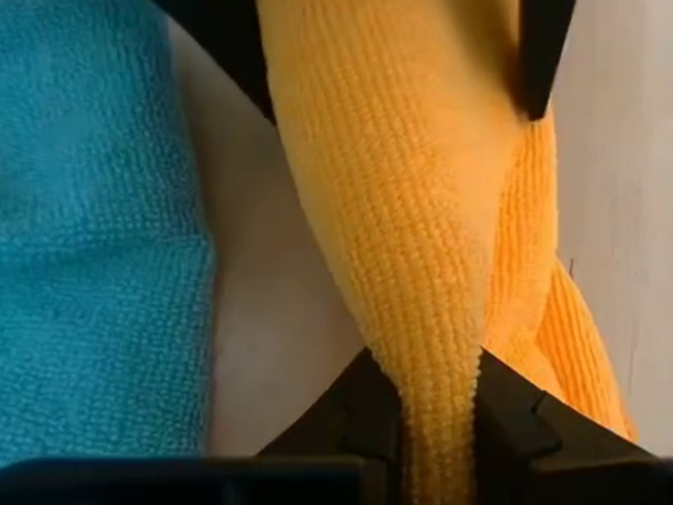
[request] depth from camera for the spot at pixel x=377, y=23
1. 9.6 centimetres
2. 18.4 centimetres
3. 35.3 centimetres
4. 5.0 centimetres
[reply] 1
[request] Which of the spot at pixel x=329, y=258 and the spot at pixel x=589, y=131 is the camera farther from?
1. the spot at pixel x=589, y=131
2. the spot at pixel x=329, y=258
[reply] 1
[request] Estimate the true distance between the spot at pixel x=151, y=387 and the spot at pixel x=568, y=290.
1. 10.7 centimetres
2. 16.6 centimetres
3. 25.9 centimetres
[reply] 1
[request] which is deeper the spot at pixel x=8, y=424 or the spot at pixel x=568, y=290
1. the spot at pixel x=568, y=290
2. the spot at pixel x=8, y=424
[reply] 1
